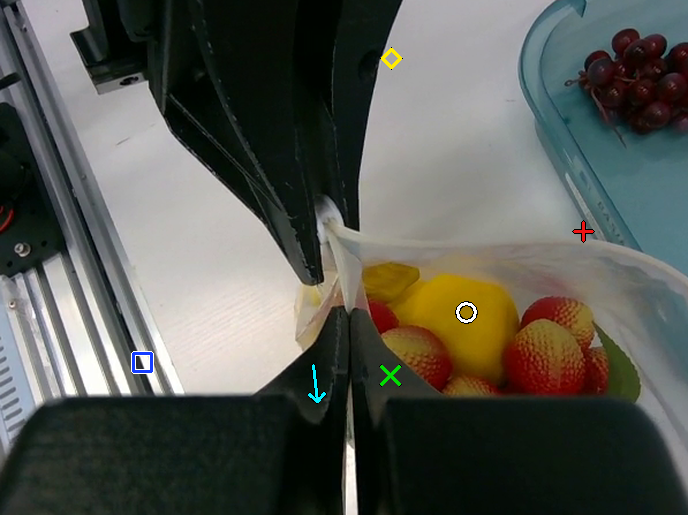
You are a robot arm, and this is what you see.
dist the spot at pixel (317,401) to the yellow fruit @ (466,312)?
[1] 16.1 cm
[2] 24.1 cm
[1] 16.1 cm
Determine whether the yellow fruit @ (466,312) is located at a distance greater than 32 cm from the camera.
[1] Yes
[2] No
[2] No
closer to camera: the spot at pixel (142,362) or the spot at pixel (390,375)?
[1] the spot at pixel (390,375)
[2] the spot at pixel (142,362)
[1] the spot at pixel (390,375)
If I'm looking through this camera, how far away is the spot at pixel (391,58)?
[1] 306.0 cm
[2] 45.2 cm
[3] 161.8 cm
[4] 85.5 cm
[2] 45.2 cm
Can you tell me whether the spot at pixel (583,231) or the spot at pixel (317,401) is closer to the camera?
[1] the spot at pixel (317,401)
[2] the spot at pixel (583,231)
[1] the spot at pixel (317,401)
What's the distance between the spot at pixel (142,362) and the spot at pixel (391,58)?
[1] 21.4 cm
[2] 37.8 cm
[2] 37.8 cm
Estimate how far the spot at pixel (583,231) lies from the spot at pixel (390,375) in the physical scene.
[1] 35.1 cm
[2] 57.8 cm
[1] 35.1 cm
